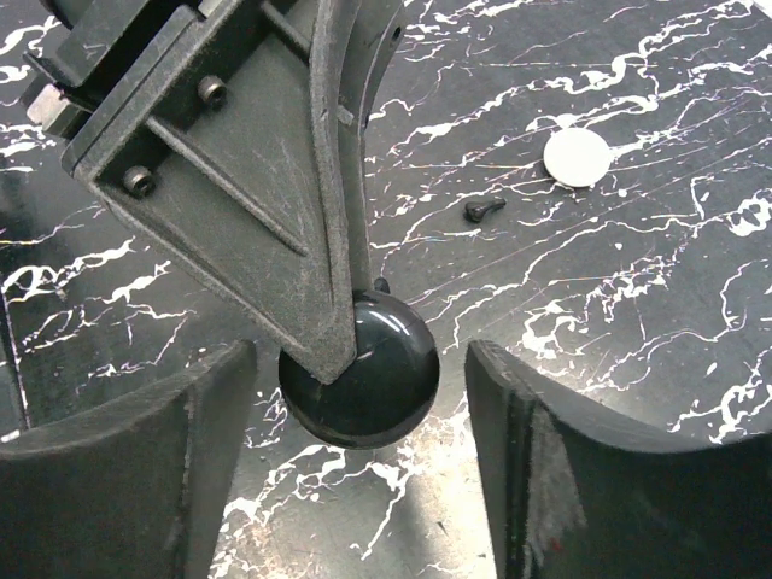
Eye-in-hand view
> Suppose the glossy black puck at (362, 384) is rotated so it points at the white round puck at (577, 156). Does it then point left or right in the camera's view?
right
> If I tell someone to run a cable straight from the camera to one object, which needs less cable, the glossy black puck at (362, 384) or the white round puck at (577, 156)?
the glossy black puck
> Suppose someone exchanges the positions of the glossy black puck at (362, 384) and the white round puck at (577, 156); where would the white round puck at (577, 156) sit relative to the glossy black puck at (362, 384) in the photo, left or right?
left
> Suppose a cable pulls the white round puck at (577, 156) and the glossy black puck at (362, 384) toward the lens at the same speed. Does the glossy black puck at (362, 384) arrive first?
yes
